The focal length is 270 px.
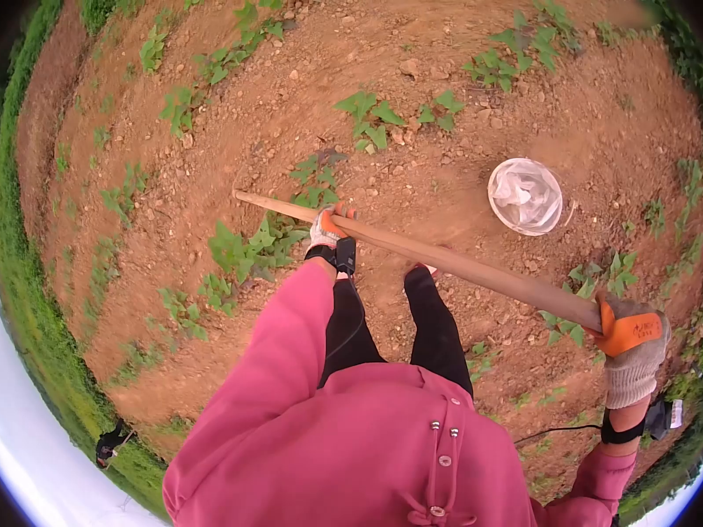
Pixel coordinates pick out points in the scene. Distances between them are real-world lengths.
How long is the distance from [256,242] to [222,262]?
19.6 centimetres

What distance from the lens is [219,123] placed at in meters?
0.982

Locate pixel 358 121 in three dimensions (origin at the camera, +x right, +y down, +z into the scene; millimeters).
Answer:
(23, -447, 767)

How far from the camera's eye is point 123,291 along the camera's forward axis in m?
1.484

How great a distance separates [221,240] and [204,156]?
0.489 meters

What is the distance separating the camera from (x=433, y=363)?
0.609 meters

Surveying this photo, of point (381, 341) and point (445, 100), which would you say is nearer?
point (445, 100)

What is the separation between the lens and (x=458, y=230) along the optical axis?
1041mm

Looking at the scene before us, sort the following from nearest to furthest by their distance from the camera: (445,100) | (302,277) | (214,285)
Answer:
1. (302,277)
2. (445,100)
3. (214,285)

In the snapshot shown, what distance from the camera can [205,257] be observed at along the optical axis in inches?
50.41

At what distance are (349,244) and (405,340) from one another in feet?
2.577

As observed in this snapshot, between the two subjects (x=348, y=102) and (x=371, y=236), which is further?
(x=348, y=102)

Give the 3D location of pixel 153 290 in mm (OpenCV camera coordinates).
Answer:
(-1350, 190, 1474)

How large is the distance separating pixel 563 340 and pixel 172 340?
2.342 metres

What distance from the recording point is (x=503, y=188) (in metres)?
0.743

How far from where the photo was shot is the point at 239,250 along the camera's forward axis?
963mm

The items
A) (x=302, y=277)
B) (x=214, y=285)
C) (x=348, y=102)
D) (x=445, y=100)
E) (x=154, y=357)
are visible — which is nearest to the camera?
(x=302, y=277)

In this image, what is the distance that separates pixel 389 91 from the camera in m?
0.832

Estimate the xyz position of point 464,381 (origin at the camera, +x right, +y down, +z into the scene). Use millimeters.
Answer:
(260, 272, 541)

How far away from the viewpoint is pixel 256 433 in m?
0.168

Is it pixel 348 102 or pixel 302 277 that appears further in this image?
pixel 348 102

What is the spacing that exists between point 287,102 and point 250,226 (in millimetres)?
558

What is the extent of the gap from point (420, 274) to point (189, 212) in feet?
3.800
